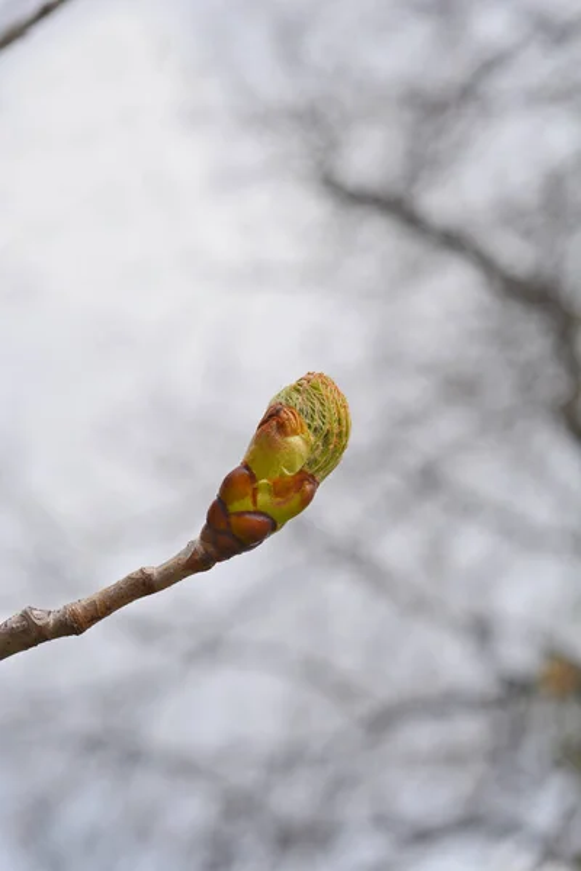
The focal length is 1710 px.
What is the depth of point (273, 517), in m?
0.28
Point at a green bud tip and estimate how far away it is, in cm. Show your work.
Pixel: (320, 420)
Opposite edges: (308, 372), (331, 471)
Apparent span = sqrt((331 - 308)^2 + (471 - 372)^2) = 102 px
Physical span: about 1.7 cm
Distance from the camera = focal length * physical span / apparent span = 1710 * 1.7 / 102 = 28.5 cm
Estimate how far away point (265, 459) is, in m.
0.28
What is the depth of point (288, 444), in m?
0.28
